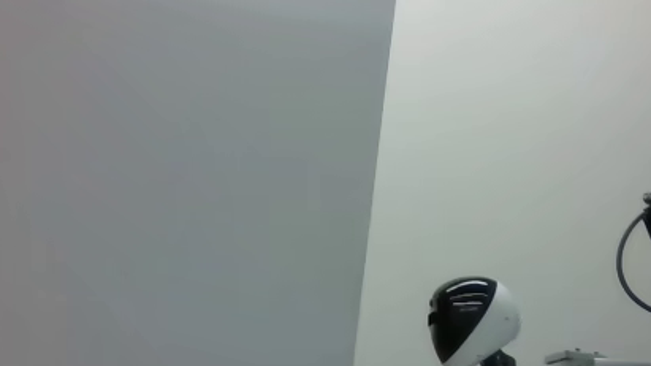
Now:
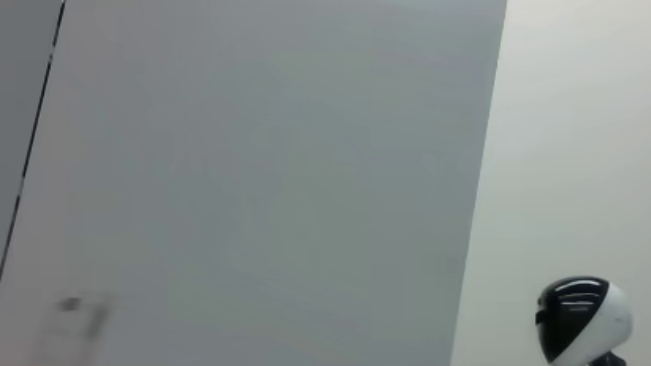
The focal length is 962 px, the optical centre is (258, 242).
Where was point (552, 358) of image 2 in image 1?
[445, 359]
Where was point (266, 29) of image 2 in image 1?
[151, 35]
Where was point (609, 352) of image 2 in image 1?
[499, 351]
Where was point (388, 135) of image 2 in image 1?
[280, 145]
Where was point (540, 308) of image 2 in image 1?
[432, 309]
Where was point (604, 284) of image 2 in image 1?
[492, 284]
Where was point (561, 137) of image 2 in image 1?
[449, 139]
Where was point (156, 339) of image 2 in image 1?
[39, 365]
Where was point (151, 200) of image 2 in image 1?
[31, 217]
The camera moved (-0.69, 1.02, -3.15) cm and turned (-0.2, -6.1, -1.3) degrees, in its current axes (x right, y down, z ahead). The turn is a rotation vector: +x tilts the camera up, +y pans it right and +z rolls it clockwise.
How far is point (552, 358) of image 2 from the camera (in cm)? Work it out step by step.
Match in image 1: (445, 359)
Lens distortion: small
With the camera's turn undone = (445, 359) rotated by (0.2, 6.1, 1.3) degrees = (551, 364)
Shift in y = 364 − 358 = 6 px, too small to triangulate
Depth ≈ 197.8 cm
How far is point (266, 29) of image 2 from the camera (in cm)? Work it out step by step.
Match in image 1: (151, 35)
Lens distortion: small
With the camera's turn undone = (151, 35) rotated by (0.2, 6.1, 1.3) degrees = (259, 32)
Shift in x = 259 − 266 = -7 px, too small to triangulate
Depth ≈ 85.4 cm
